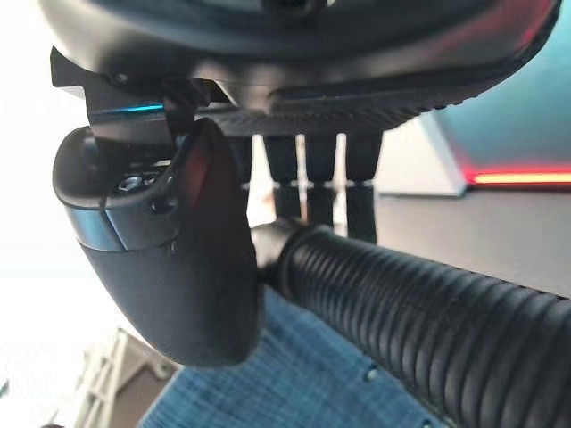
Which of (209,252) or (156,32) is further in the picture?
(209,252)

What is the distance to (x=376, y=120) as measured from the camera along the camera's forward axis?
3.06 inches

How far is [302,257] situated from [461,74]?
0.06 metres

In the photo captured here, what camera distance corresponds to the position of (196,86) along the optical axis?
0.06m

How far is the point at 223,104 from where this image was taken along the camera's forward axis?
0.252 feet

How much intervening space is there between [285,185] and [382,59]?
85mm

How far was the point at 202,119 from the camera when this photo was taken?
6.4cm

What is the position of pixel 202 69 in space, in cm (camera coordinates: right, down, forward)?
(-1.6, -2.9, 5.1)

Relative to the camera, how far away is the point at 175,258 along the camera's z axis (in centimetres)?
6.1

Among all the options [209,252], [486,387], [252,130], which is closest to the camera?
[486,387]

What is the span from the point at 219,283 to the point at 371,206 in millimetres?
86

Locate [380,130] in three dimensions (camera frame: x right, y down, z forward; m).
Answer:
(0.032, -0.031, 0.091)

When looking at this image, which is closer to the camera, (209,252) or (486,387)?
(486,387)

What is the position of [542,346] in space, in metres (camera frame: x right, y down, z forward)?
(0.038, 0.019, 0.040)

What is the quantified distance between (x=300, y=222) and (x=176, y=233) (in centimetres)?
4.6

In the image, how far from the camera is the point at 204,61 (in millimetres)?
49

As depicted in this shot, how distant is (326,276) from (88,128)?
0.07 meters

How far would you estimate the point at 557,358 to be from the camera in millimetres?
38

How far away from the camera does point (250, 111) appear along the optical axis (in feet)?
0.25

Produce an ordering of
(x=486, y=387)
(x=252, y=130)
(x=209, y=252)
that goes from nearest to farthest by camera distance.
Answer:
1. (x=486, y=387)
2. (x=209, y=252)
3. (x=252, y=130)

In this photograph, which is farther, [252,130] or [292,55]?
[252,130]

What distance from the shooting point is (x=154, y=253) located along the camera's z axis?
0.194 feet

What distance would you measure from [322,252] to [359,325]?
0.87 inches
